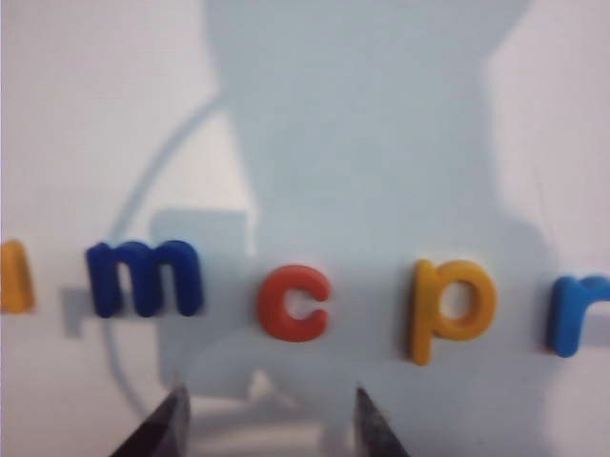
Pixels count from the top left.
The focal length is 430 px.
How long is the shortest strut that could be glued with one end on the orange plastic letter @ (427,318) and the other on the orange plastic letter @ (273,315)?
1.0 in.
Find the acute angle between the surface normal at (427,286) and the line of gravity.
3°.
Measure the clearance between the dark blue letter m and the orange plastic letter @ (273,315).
0.7 in.
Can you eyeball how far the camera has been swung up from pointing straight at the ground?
15°.
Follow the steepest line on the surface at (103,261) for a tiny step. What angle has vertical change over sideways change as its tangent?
3°.
